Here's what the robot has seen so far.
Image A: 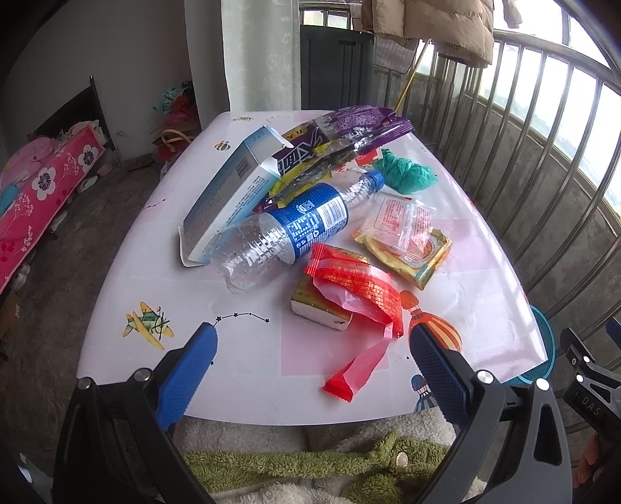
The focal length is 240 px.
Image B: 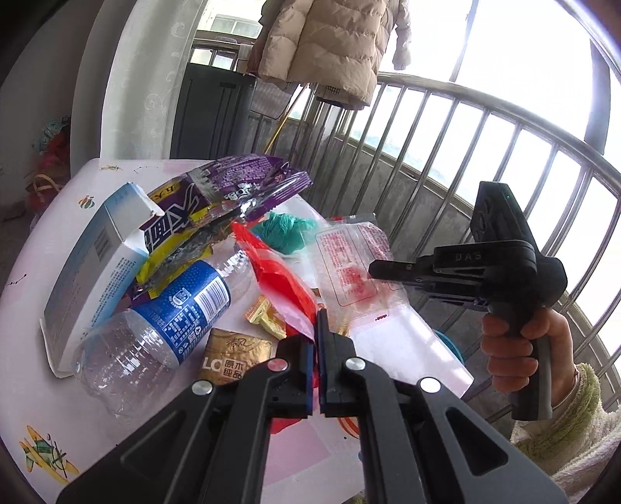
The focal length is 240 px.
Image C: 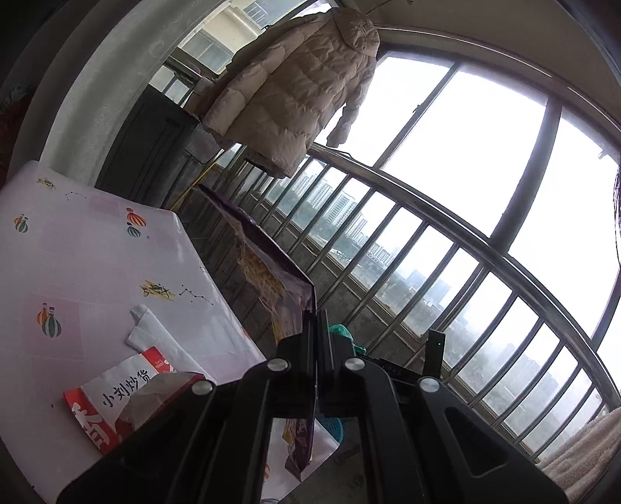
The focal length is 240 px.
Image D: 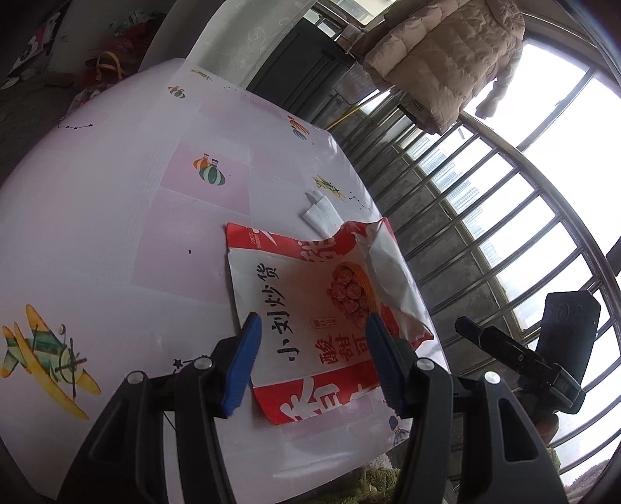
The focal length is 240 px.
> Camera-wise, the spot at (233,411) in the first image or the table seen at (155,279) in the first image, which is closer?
The spot at (233,411) in the first image
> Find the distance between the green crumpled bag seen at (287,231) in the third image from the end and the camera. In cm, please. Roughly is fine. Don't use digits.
Thirty-one centimetres
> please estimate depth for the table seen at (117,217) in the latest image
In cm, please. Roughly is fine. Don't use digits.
Thirteen centimetres
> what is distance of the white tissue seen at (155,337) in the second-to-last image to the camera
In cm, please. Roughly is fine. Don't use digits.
Twenty-eight centimetres
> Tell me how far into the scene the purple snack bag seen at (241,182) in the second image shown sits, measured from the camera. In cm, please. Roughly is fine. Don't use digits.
Eighteen centimetres
